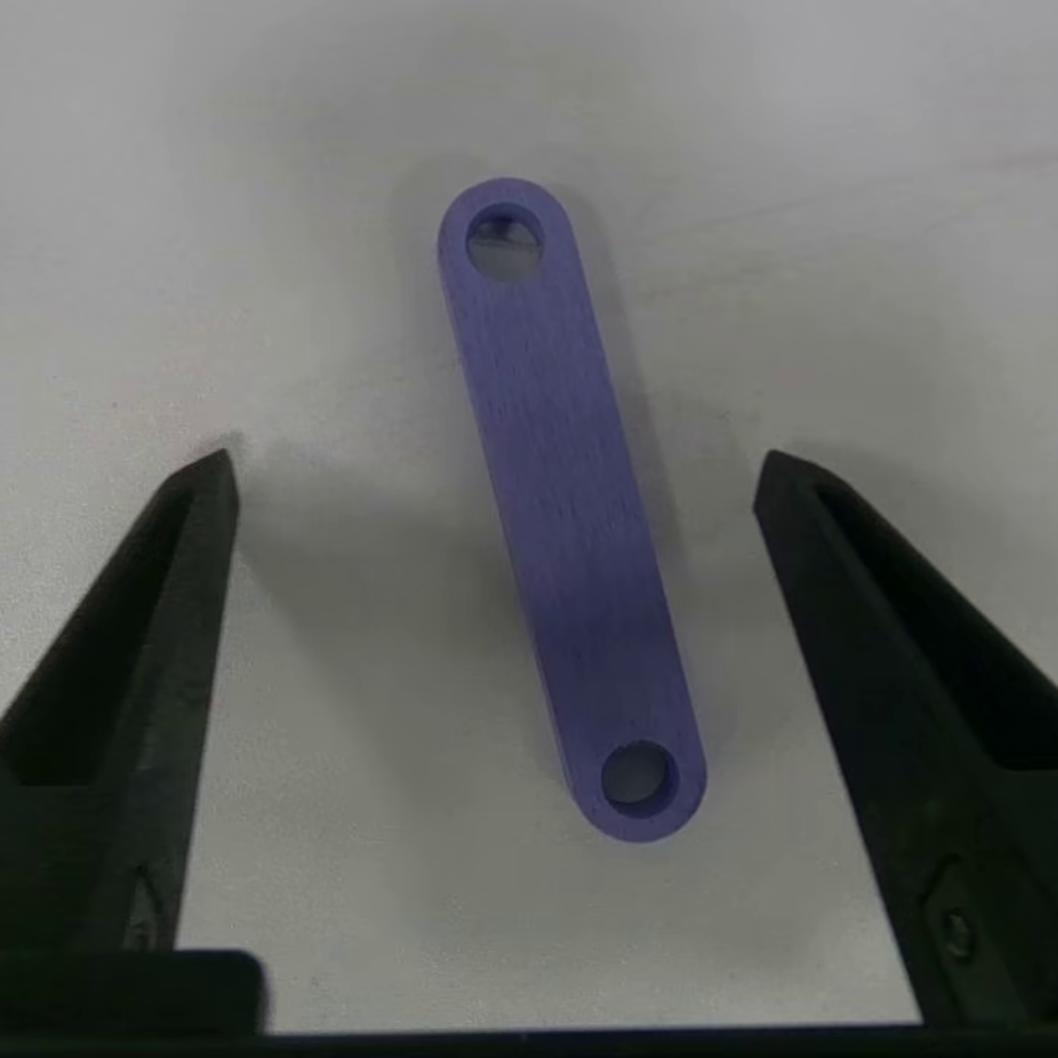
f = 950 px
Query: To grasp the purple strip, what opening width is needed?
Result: ~1.9 cm
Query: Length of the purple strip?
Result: ~8.8 cm
